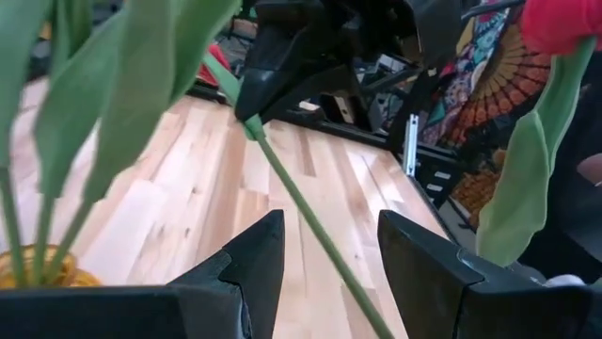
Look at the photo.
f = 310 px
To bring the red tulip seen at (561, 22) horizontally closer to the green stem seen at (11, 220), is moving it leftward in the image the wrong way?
No.

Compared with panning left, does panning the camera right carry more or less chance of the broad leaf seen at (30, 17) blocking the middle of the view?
Less.

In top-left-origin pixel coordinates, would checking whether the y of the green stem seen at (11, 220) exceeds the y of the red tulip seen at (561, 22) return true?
Yes.

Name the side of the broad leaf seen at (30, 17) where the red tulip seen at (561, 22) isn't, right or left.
Left.

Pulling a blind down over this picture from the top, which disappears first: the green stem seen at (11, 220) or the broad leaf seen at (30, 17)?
The broad leaf.

